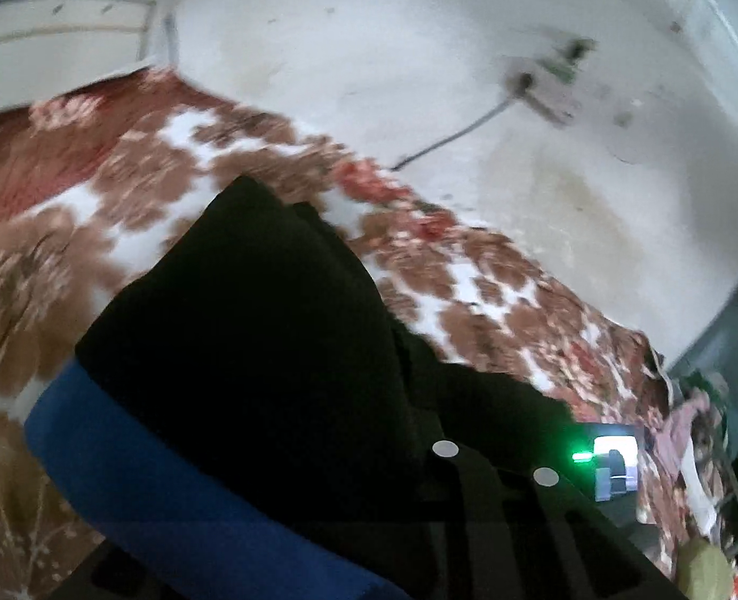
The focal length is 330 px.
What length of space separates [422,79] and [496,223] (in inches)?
15.28

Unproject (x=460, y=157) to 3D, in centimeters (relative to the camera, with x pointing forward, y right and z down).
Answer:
(68.1, 20.8, -32.7)

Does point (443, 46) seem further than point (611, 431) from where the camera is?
Yes

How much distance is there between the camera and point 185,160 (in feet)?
1.336

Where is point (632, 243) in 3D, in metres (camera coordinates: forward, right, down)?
(0.716, 0.764, -0.169)

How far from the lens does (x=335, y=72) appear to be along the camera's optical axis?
0.597 m

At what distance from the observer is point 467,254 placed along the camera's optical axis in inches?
26.70

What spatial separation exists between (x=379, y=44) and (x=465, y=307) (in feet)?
1.921

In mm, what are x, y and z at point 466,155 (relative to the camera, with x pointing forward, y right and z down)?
(675, 223, -331)

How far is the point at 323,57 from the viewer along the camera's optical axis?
0.578 meters

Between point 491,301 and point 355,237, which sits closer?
point 355,237

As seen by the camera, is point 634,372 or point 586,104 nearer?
point 586,104

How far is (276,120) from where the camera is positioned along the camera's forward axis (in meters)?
0.618

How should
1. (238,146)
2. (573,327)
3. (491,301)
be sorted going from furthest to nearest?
1. (573,327)
2. (491,301)
3. (238,146)

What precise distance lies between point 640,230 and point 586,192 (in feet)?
0.789

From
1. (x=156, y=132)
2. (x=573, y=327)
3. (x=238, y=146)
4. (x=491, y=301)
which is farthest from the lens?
(x=573, y=327)

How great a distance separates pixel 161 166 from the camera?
368 millimetres

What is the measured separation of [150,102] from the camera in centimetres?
43.8

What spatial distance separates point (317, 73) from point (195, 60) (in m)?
0.336

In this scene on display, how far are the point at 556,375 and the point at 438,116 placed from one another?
1.986ft

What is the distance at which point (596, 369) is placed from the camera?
2.265 feet

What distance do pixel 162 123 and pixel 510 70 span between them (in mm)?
709

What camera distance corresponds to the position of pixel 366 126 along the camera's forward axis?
0.664 m
